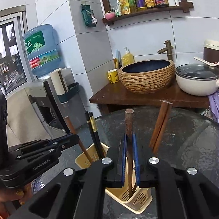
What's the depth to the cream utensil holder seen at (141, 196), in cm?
about 17.6 cm
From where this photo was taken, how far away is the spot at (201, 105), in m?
about 0.510 m
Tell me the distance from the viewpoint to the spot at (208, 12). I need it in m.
about 0.477 m
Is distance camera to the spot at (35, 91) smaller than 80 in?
yep
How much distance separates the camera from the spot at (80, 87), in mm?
about 1006 mm
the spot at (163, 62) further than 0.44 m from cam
yep
